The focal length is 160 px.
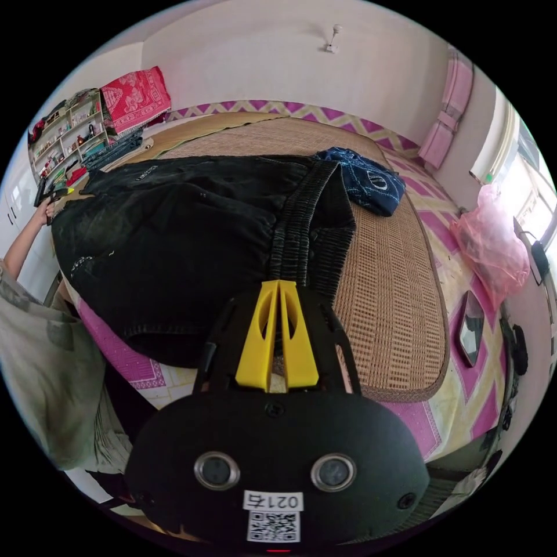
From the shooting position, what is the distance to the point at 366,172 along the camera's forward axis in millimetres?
355

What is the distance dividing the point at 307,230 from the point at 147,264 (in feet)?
0.78

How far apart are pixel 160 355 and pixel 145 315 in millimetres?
51

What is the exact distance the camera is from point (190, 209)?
220 millimetres

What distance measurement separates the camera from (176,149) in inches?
19.17

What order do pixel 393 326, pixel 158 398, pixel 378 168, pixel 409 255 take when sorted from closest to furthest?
1. pixel 158 398
2. pixel 393 326
3. pixel 409 255
4. pixel 378 168

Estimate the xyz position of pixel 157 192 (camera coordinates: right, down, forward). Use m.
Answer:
(-0.227, -0.166, 0.226)

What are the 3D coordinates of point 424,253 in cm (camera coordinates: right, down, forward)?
(32.9, -6.9, 29.0)

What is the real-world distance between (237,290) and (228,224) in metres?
0.09

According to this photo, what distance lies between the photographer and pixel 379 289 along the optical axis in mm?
230

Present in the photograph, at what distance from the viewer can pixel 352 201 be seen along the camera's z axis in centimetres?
34.0

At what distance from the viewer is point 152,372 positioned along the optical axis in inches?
5.91

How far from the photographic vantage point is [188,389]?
5.94 inches

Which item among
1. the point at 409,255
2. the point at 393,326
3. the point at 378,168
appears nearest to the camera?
the point at 393,326

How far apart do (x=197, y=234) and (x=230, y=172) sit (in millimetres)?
250

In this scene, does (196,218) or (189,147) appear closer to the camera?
(196,218)

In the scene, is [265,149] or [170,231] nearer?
[170,231]

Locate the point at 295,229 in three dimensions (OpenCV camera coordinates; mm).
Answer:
(21, -76, 226)

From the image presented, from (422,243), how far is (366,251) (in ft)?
0.65

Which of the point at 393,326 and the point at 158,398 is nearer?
the point at 158,398

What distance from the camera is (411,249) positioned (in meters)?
0.29

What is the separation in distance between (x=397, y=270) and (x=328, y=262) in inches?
6.21

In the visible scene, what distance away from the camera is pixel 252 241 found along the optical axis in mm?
206
